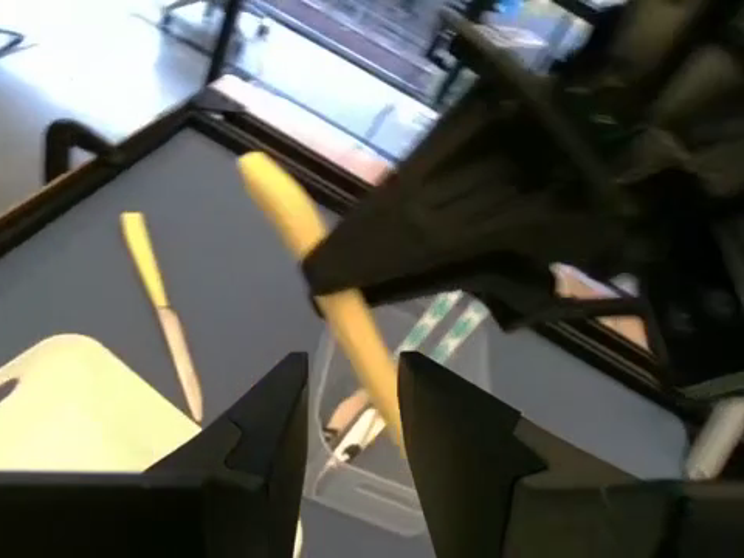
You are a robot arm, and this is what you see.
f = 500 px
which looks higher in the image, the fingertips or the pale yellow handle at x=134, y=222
the pale yellow handle at x=134, y=222
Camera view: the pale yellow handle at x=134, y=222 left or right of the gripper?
left
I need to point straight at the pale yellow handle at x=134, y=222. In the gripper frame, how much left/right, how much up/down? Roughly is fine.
left: 18 centimetres, then down: 5 centimetres
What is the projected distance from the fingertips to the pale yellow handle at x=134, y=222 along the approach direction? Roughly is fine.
~38 centimetres
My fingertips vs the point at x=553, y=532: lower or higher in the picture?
higher
